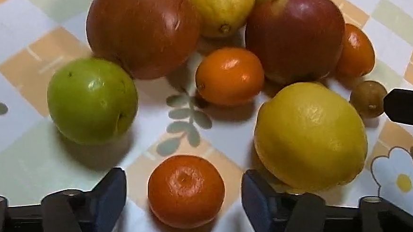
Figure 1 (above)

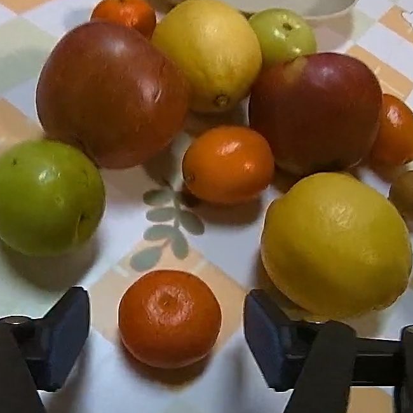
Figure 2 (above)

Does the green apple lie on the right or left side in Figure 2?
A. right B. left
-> B
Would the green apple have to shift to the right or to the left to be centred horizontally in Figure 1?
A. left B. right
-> B
